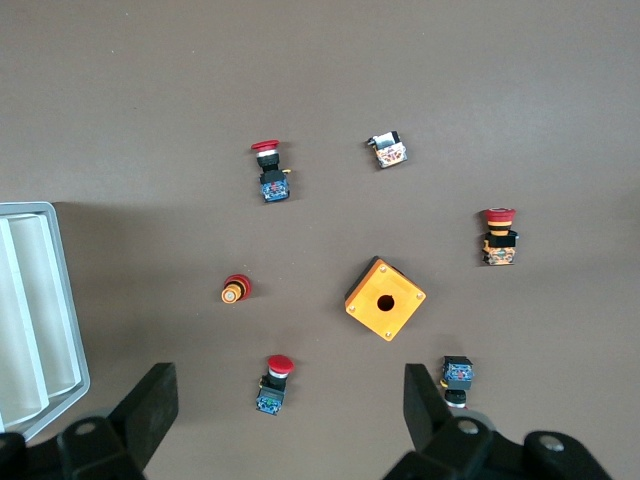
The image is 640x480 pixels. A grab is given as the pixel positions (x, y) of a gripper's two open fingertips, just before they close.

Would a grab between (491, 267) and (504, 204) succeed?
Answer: Yes

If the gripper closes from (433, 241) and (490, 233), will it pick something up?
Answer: No

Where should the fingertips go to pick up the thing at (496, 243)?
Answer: [[474, 228], [518, 243]]

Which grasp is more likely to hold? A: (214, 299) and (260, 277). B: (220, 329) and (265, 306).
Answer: A

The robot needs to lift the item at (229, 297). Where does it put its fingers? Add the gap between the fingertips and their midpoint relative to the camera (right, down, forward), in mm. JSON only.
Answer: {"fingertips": [[233, 303], [239, 273]], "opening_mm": 45, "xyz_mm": [-120, 61, 534]}

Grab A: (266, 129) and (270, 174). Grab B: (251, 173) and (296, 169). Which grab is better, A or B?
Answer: B

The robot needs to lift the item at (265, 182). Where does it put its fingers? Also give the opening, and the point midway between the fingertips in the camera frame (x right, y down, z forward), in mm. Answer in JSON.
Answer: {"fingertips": [[254, 176], [292, 167]], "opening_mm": 53, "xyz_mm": [-67, -97, 520]}

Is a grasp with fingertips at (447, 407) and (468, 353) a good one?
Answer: Yes

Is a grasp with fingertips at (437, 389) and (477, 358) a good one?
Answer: Yes

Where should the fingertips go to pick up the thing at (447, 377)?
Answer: [[427, 376], [477, 385]]

